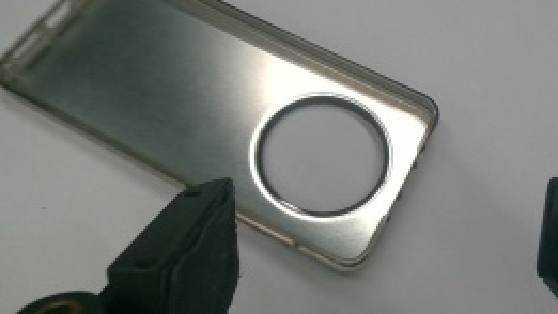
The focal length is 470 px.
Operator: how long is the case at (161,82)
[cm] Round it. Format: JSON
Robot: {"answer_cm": 17}
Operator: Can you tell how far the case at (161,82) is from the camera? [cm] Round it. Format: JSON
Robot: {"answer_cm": 20}
